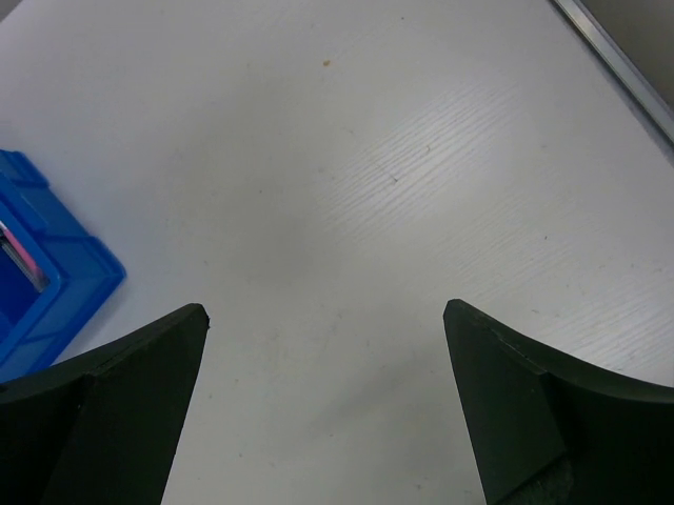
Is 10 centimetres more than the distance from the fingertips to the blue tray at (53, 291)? no
